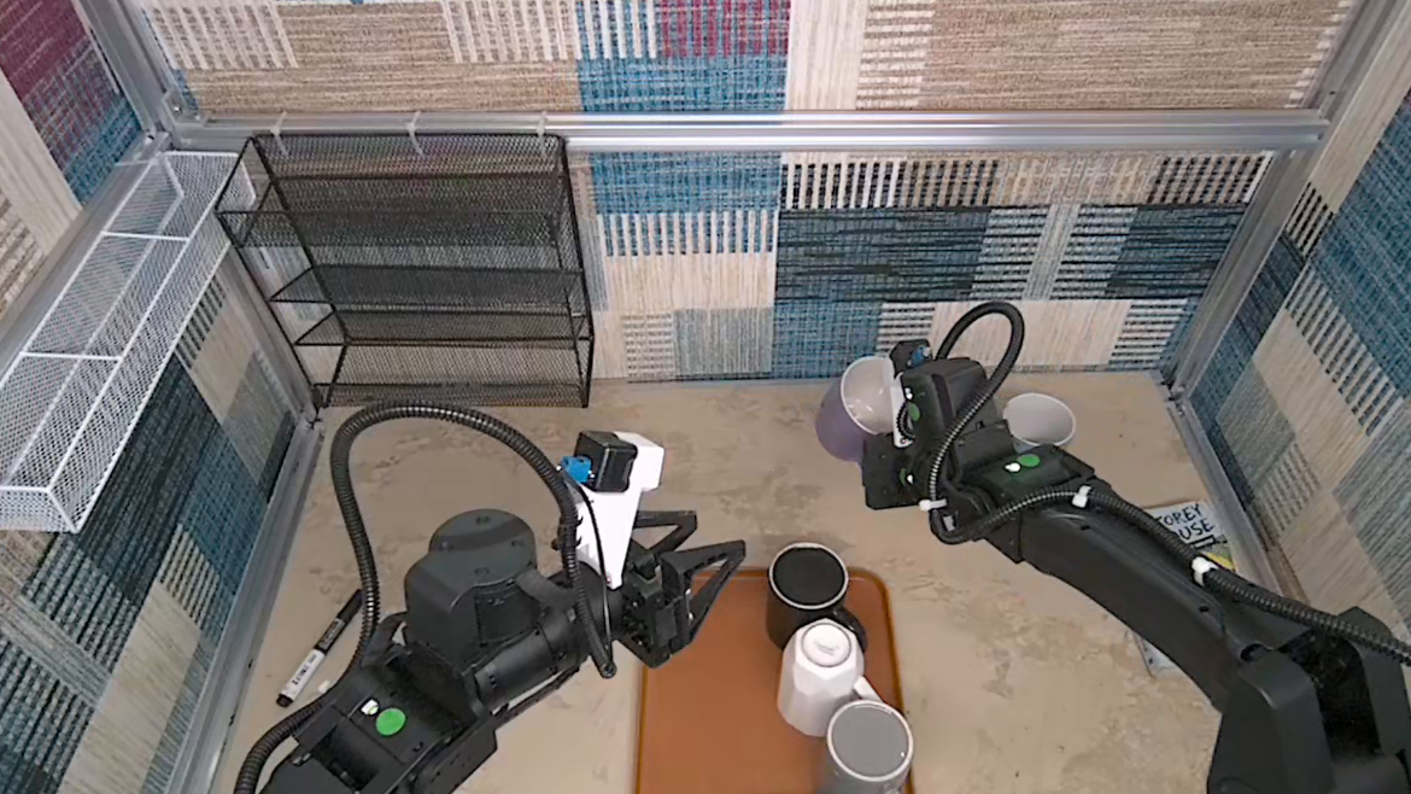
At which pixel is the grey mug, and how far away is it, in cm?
(870, 745), 79.3 cm
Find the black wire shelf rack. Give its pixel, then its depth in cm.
(367, 249), 110.6 cm
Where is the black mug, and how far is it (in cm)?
(807, 579), 92.2 cm
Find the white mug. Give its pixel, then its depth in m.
(823, 660), 0.848 m
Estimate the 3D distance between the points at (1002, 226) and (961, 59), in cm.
23.0
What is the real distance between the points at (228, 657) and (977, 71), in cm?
103.6
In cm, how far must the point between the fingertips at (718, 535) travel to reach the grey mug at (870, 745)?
27.1
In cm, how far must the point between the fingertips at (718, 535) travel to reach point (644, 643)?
10.9
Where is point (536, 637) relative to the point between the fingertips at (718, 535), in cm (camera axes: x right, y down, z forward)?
-11.0, 5.4, -10.6
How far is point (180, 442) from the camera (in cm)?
98.6
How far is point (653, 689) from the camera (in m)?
0.95
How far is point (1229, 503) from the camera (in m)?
1.16
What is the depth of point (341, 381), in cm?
114.4
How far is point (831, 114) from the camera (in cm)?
97.4
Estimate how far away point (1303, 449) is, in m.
1.04
